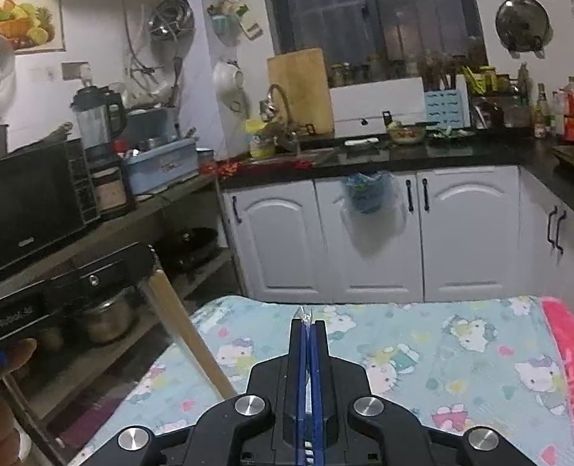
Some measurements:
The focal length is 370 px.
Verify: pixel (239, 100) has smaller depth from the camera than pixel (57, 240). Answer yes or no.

No

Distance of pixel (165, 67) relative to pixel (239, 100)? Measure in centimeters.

45.5

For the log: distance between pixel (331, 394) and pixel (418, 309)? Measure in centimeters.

67.4

